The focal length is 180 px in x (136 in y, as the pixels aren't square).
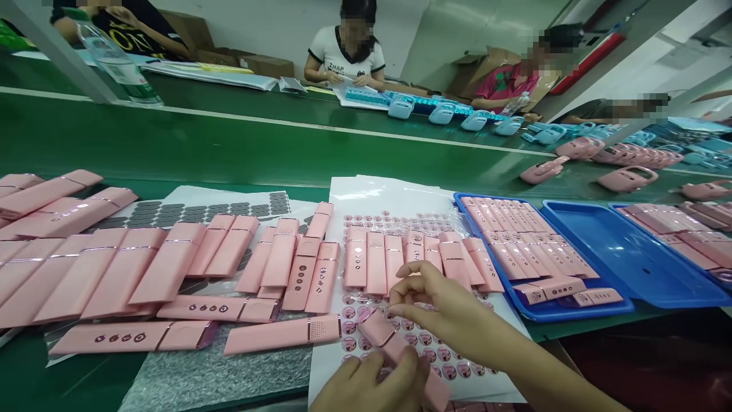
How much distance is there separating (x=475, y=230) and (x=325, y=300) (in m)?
0.330

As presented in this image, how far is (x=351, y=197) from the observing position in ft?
1.289

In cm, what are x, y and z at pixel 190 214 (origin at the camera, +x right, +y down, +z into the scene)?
(-29.1, 1.2, 30.5)

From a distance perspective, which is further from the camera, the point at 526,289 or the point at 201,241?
the point at 526,289

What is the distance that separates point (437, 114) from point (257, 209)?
101.7 centimetres

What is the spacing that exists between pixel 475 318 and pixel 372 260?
0.147 meters

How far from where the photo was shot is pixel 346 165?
1.420m

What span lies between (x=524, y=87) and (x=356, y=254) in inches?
76.98

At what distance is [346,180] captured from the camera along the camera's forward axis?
0.436m

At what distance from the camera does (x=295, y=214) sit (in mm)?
349

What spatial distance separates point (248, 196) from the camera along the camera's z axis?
35.2cm

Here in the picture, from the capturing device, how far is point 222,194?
1.124 ft

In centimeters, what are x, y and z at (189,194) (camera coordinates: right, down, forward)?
(-31.6, -3.6, 32.9)

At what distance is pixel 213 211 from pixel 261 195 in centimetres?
8.6

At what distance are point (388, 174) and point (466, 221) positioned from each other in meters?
1.514

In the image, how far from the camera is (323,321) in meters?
0.206

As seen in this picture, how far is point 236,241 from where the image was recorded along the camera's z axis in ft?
0.870

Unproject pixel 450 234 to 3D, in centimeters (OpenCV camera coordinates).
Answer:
(17.1, 6.4, 33.3)

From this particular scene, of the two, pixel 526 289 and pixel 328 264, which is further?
pixel 526 289

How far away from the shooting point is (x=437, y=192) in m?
0.458
